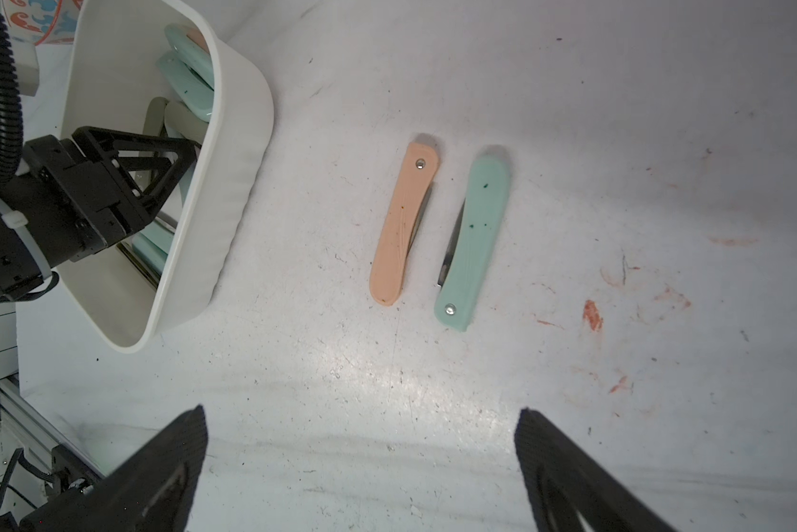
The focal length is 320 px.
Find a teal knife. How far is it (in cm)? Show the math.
Location: (472, 239)
Edge pixels: (451, 235), (493, 248)
Span in pixels = √((493 − 451)² + (248 − 235)²) = 44 px
True span ≈ 2.4 cm
Depth = focal length × true span ÷ span in pixels = 320 × 2.4 ÷ 44 = 17.5 cm
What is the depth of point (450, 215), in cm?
19.8
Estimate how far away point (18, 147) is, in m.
0.164
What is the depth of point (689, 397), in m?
0.156
